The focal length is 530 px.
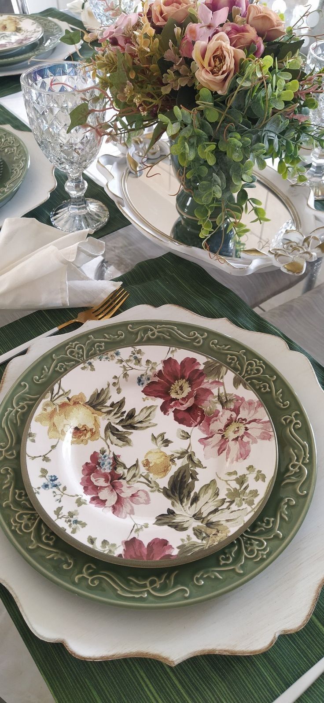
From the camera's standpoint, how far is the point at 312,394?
545 mm

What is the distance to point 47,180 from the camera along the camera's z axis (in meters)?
0.87

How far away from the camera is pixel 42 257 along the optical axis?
26.5 inches

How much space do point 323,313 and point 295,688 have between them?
43 cm

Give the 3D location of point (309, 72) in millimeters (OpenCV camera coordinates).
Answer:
(204, -384, 735)

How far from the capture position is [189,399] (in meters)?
0.55

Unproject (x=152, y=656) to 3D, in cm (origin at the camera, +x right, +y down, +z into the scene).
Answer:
(-1, 22, 38)

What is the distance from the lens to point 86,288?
683mm

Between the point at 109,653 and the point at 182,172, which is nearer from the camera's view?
the point at 109,653

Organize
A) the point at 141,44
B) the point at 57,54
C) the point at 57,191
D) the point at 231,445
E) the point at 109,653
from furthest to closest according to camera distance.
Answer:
the point at 57,54 → the point at 57,191 → the point at 141,44 → the point at 231,445 → the point at 109,653

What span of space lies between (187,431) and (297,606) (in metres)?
0.19

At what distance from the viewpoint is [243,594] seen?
0.41 m

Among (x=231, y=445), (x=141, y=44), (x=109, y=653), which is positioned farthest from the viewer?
(x=141, y=44)

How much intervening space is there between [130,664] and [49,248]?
47cm

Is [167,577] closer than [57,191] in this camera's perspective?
Yes

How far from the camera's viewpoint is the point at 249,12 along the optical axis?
0.61 meters

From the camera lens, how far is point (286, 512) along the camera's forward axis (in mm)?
442

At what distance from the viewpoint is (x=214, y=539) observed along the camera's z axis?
0.43m

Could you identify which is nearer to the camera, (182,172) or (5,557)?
(5,557)

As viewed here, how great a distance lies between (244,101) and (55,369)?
1.21 feet

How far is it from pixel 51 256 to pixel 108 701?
1.57 feet

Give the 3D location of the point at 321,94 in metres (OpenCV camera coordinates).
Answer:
(0.23, -0.37, 0.77)

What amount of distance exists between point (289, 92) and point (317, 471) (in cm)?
41
